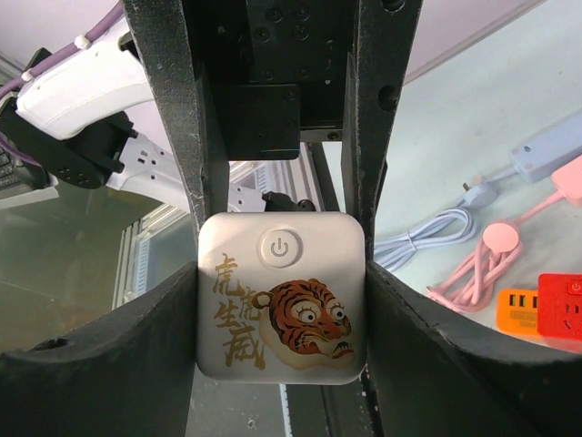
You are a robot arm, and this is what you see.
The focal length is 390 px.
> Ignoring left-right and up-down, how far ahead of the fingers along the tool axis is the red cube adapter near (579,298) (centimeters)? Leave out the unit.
8.0
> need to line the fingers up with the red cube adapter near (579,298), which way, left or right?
right
